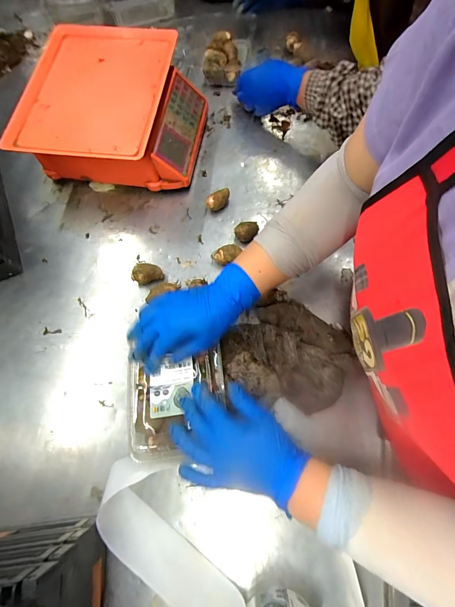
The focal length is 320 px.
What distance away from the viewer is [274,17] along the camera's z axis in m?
0.707

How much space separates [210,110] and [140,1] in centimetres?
39.3

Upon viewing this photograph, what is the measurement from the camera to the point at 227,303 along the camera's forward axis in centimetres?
39.9

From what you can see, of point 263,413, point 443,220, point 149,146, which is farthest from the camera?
point 149,146

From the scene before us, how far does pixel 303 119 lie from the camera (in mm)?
646

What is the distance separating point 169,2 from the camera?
2.521 ft

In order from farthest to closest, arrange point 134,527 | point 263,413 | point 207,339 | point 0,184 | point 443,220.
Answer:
1. point 0,184
2. point 134,527
3. point 207,339
4. point 263,413
5. point 443,220

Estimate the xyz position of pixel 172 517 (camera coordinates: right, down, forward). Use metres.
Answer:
(-0.073, 0.287, 0.462)

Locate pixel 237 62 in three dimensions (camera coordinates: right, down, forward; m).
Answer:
(0.022, -0.535, 0.677)

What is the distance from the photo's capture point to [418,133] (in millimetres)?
219

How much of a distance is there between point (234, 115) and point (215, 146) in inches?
3.55

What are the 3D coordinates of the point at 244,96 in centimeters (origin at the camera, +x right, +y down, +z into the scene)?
(3.4, -41.6, 61.5)

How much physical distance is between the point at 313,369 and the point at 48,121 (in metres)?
0.584

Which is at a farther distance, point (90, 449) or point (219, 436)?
point (90, 449)

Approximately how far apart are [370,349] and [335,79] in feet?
1.409

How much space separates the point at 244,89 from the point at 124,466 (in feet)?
2.238

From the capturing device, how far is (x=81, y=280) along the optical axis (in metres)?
0.581

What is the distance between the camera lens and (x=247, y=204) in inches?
23.46

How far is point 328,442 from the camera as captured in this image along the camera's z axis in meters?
0.503

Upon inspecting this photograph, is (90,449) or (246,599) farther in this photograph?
(90,449)

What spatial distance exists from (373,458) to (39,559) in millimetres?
420

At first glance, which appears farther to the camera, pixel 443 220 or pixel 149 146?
pixel 149 146

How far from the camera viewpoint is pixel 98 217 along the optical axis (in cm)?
61.6
